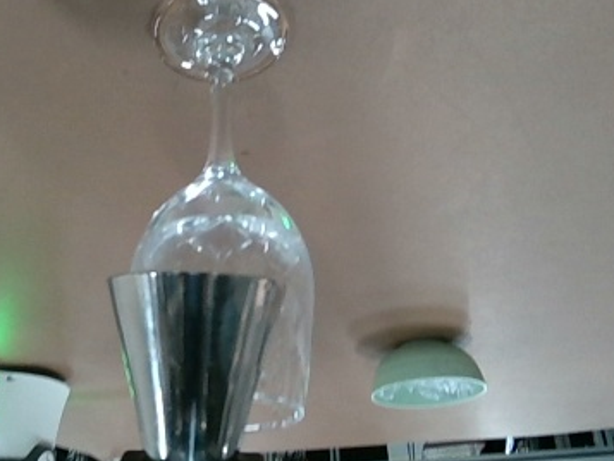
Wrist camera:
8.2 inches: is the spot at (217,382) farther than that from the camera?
no
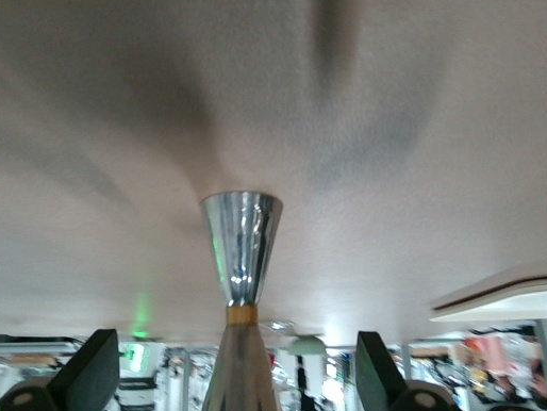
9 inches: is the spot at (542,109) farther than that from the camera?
no
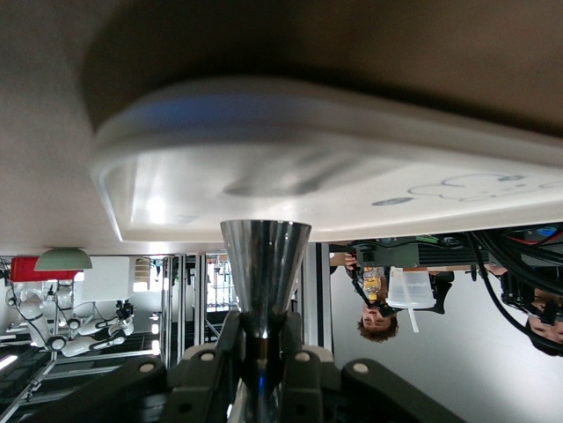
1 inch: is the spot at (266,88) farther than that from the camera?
yes
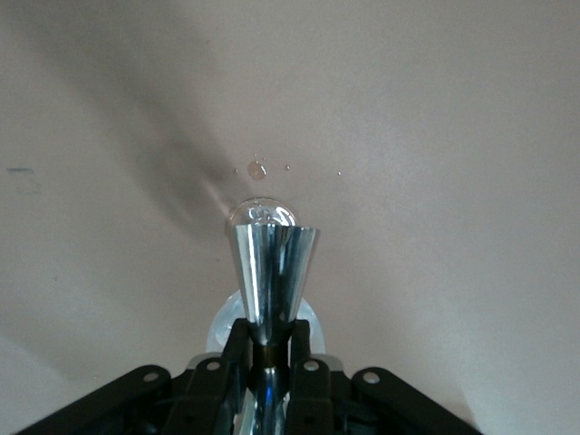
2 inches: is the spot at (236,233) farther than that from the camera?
yes
